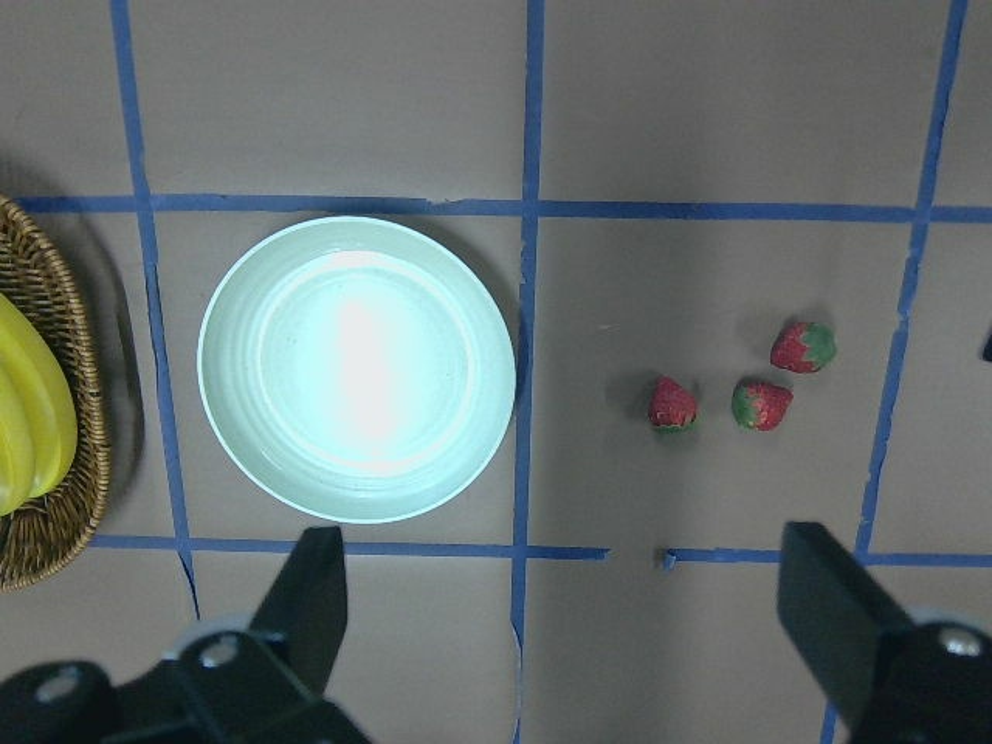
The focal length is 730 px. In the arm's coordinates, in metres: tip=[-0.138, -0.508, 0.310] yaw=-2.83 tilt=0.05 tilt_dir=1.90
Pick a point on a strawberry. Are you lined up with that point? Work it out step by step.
Strawberry: at (803, 349)
Spot straight below the gripper: (536, 305)
Offset right in the picture ≈ 0.159 m
Offset up in the picture ≈ -0.025 m
Picture right, in the arm's axes = (cos(yaw), sin(yaw)) = (cos(-2.83), sin(-2.83)) = (-0.952, -0.307)
Picture up, in the arm's axes = (-sin(yaw), cos(yaw)) = (0.307, -0.952)
Move = offset right · picture right + offset up · picture up = 0.159 · (-0.952, -0.307) + (-0.025) · (0.307, -0.952) = (-0.159, -0.025) m
Goal = tip + move = (-0.138, -0.508) + (-0.159, -0.025) = (-0.297, -0.533) m
Length of the move = √((-0.159)² + (-0.025)²) = 0.161 m
Lined up (within 0.02 m)? 0.161 ≥ 0.02, so no
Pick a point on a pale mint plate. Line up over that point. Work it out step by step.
Pale mint plate: at (357, 372)
Spot straight below the gripper: (536, 305)
Offset right in the picture ≈ -0.116 m
Offset up in the picture ≈ -0.040 m
Picture right, in the arm's axes = (cos(yaw), sin(yaw)) = (cos(-2.83), sin(-2.83)) = (-0.952, -0.307)
Picture up, in the arm's axes = (-sin(yaw), cos(yaw)) = (0.307, -0.952)
Move = offset right · picture right + offset up · picture up = -0.116 · (-0.952, -0.307) + (-0.040) · (0.307, -0.952) = (0.098, 0.074) m
Goal = tip + move = (-0.138, -0.508) + (0.098, 0.074) = (-0.040, -0.434) m
Length of the move = √(0.098² + 0.074²) = 0.123 m
Already lined up (within 0.02 m)? 0.123 ≥ 0.02, so no
